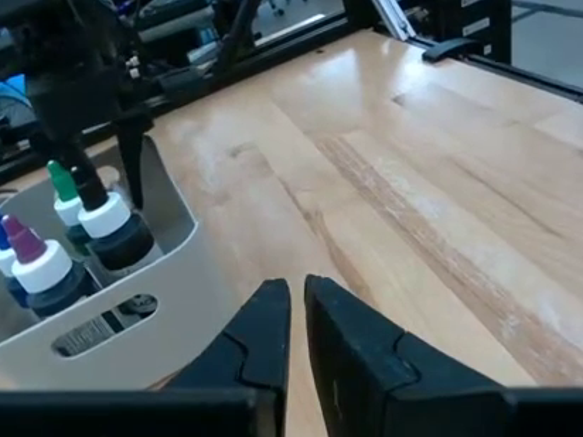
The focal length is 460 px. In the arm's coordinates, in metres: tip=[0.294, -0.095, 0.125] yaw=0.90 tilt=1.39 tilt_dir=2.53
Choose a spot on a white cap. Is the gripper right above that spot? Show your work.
White cap: at (102, 219)
Where the gripper would land: below the picture
Offset right in the picture ≈ -0.110 m
Offset up in the picture ≈ 0.135 m
Picture right, in the arm's axes = (cos(yaw), sin(yaw)) = (cos(0.90), sin(0.90)) = (0.622, 0.783)
Picture up, in the arm's axes = (-sin(yaw), cos(yaw)) = (-0.783, 0.622)
Move = offset right × picture right + offset up × picture up = -0.110 × (0.622, 0.783) + 0.135 × (-0.783, 0.622) = (-0.174, -0.002) m
New position = tip + move = (0.294, -0.095) + (-0.174, -0.002) = (0.120, -0.097) m
Distance to move = √((-0.174)² + (-0.002)²) = 0.174 m
Lined up (within 0.02 m)? 0.174 ≥ 0.02, so no
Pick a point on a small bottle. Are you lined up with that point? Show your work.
Small bottle: at (2, 252)
Where the gripper would land: below the picture
Offset right in the picture ≈ -0.169 m
Offset up in the picture ≈ 0.124 m
Picture right, in the arm's axes = (cos(yaw), sin(yaw)) = (cos(0.90), sin(0.90)) = (0.622, 0.783)
Picture up, in the arm's axes = (-sin(yaw), cos(yaw)) = (-0.783, 0.622)
Move = offset right × picture right + offset up × picture up = -0.169 × (0.622, 0.783) + 0.124 × (-0.783, 0.622) = (-0.202, -0.055) m
New position = tip + move = (0.294, -0.095) + (-0.202, -0.055) = (0.092, -0.150) m
Distance to move = √((-0.202)² + (-0.055)²) = 0.209 m
Lined up (within 0.02 m)? 0.209 ≥ 0.02, so no
